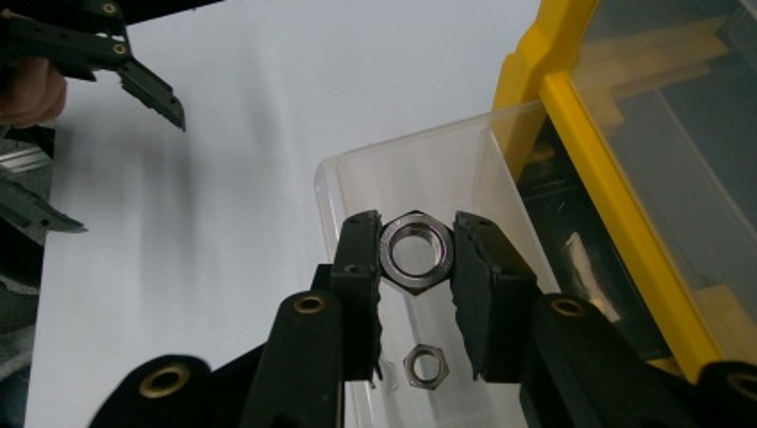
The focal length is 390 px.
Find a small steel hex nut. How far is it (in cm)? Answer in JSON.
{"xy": [424, 350], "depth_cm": 19.3}
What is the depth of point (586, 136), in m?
0.140
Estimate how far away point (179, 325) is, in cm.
25.4
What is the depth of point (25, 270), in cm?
44.3
